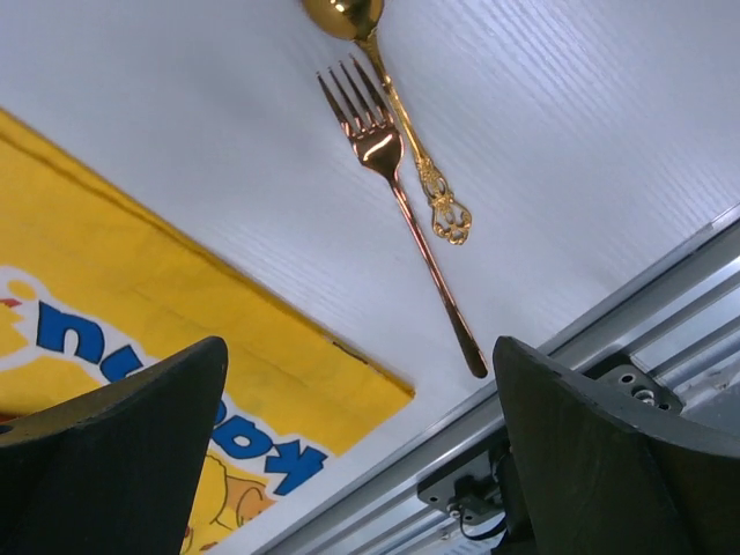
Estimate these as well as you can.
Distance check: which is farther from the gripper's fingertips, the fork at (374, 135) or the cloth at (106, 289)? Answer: The cloth.
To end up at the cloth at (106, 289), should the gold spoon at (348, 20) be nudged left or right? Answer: Left.
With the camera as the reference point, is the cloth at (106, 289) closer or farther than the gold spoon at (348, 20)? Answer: Farther.
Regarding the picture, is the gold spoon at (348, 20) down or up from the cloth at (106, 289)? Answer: Up.
